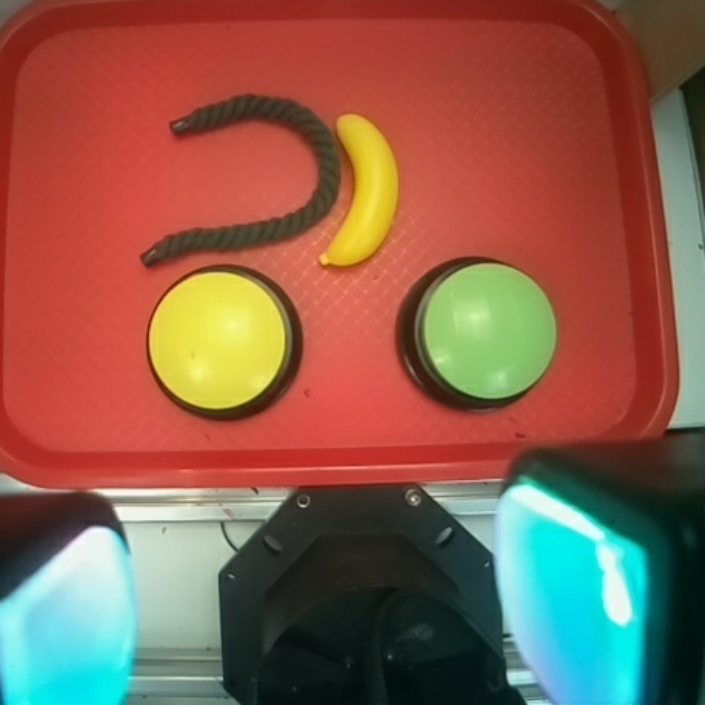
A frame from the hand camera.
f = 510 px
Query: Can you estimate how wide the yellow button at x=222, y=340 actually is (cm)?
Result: 7.1cm
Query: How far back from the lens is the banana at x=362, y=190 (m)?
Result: 0.274m
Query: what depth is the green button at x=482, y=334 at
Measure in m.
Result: 0.254m
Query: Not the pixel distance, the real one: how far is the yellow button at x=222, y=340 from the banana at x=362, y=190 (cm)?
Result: 11.0cm
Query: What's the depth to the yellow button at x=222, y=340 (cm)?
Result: 25.7cm
